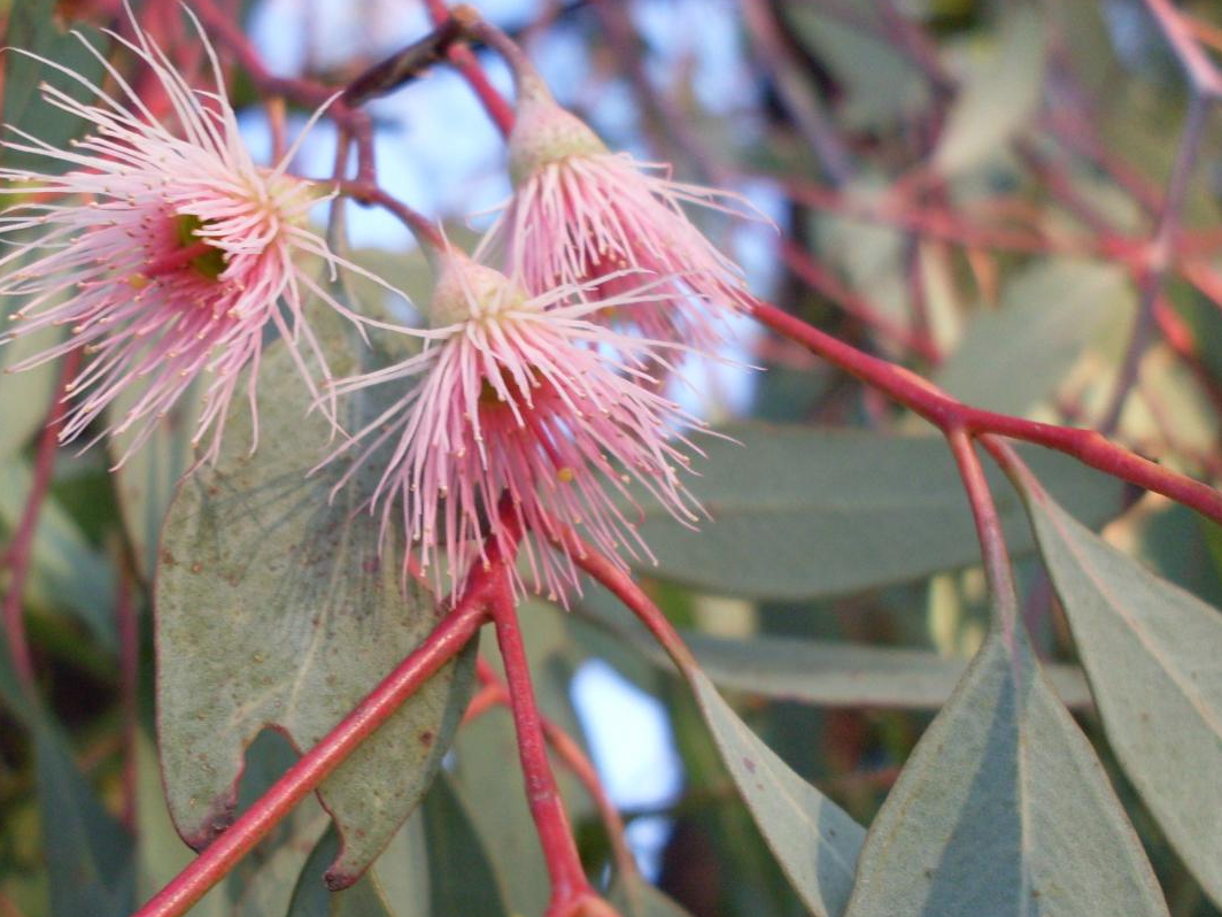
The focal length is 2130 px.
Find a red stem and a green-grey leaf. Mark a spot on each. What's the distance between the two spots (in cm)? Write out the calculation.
Red stem: at (534, 744), depth ≈ 12.9 cm
Green-grey leaf: at (287, 630), depth ≈ 13.7 cm
Offset across the image ≈ 1.7 cm
Depth offset = 13.7 - 12.9 = 0.8 cm
Straight-line distance = √(offset across the image² + depth offset²) = √(1.7² + 0.8²) = 1.9 cm
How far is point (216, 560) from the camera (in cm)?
13.8
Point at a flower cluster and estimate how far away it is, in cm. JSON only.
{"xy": [488, 347], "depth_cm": 13.7}
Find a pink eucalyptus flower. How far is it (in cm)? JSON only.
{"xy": [159, 253], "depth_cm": 14.7}
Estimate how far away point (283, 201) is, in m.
0.145
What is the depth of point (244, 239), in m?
0.143
